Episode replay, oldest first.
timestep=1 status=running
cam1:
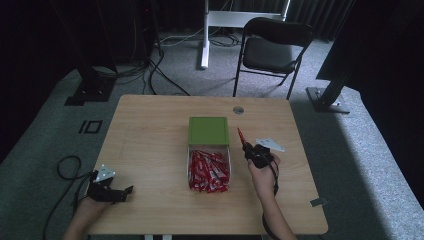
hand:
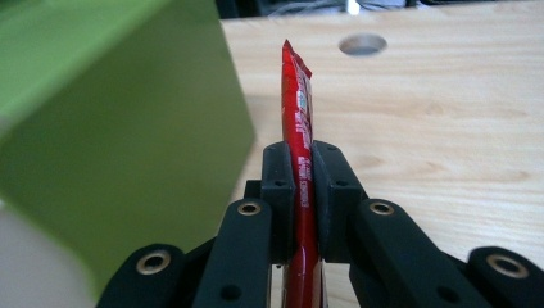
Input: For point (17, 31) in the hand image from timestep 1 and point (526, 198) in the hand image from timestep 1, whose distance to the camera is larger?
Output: Point (526, 198) in the hand image from timestep 1
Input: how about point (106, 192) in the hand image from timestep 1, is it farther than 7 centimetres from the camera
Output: Yep
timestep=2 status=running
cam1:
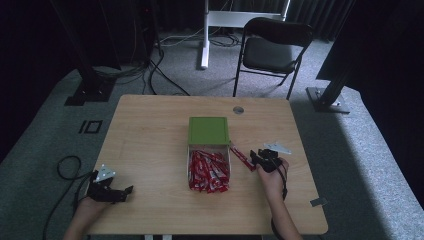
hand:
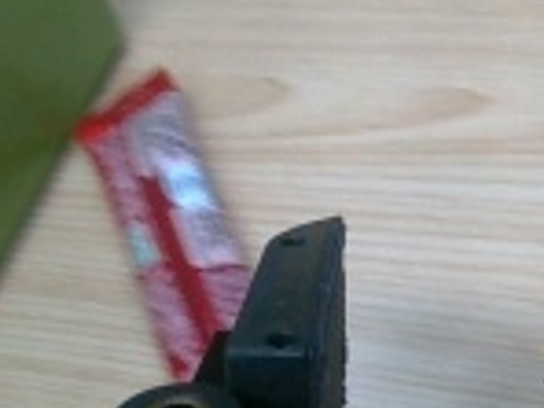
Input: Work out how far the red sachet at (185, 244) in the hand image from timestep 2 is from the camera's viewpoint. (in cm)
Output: 17.2 centimetres
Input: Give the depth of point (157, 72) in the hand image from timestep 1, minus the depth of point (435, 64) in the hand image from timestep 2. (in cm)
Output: -7.8 centimetres
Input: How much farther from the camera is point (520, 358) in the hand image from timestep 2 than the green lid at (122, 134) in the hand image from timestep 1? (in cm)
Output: 3.8 centimetres
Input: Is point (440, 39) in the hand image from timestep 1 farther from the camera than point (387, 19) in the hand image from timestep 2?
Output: Yep
